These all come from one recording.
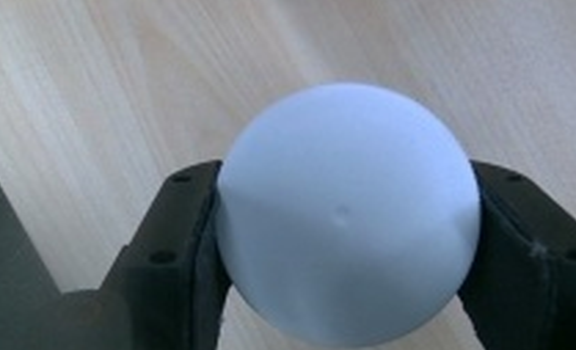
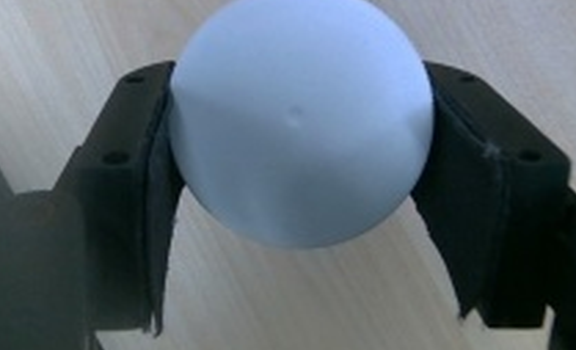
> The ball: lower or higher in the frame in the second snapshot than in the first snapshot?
higher
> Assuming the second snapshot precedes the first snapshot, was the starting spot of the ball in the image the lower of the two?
no
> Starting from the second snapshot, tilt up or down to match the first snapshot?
up
